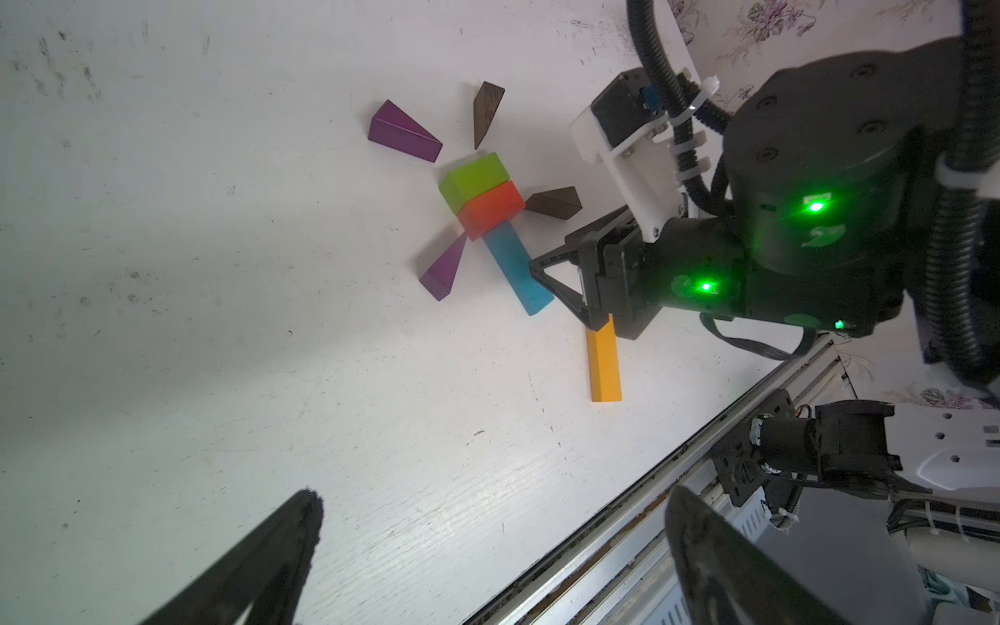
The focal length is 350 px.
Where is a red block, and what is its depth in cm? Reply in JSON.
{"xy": [498, 204], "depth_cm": 33.8}
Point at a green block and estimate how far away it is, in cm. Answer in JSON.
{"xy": [484, 174], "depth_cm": 33.8}
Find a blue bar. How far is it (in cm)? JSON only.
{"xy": [501, 239], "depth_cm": 35.1}
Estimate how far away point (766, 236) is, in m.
0.14
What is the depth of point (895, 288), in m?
0.14
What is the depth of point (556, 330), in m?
0.37
